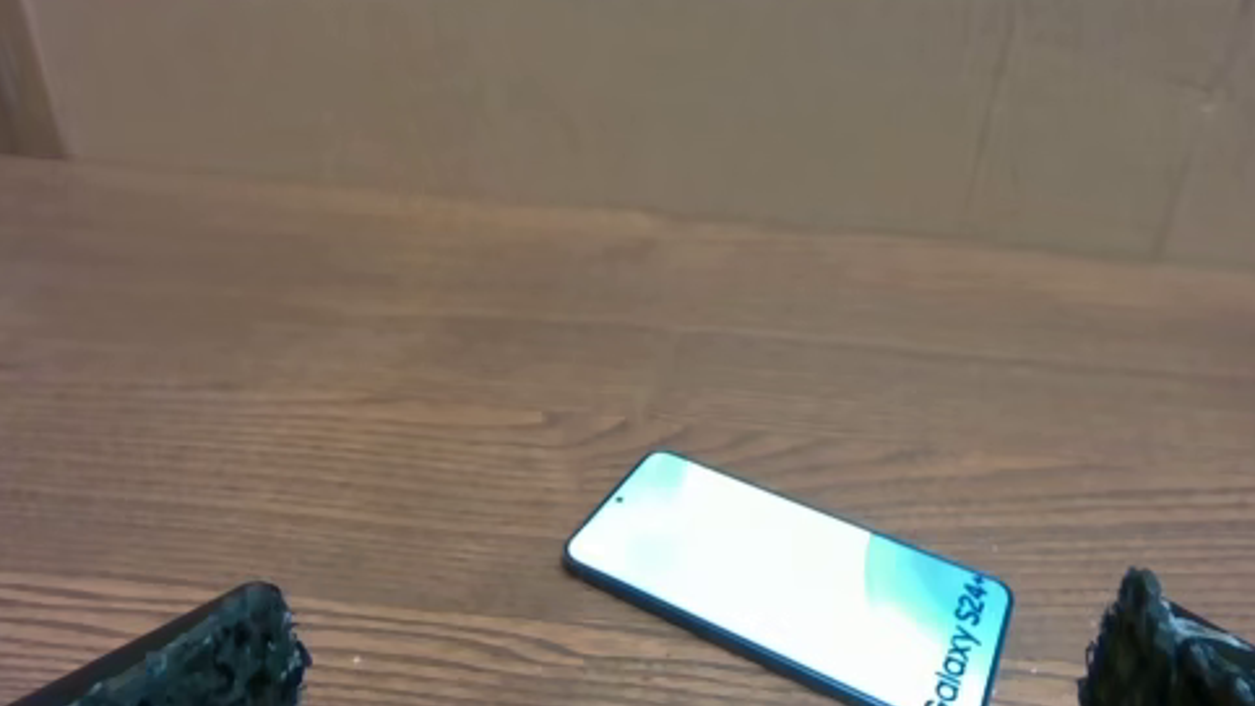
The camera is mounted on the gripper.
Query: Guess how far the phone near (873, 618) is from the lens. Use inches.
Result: 11.8
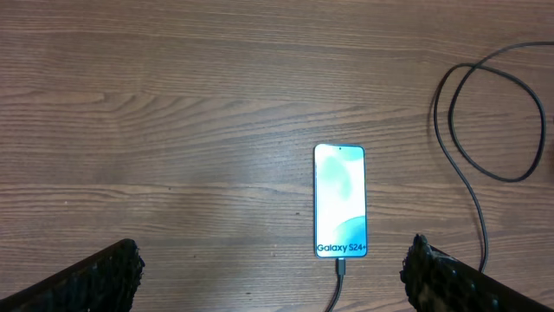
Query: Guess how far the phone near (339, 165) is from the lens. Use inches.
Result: 16.1
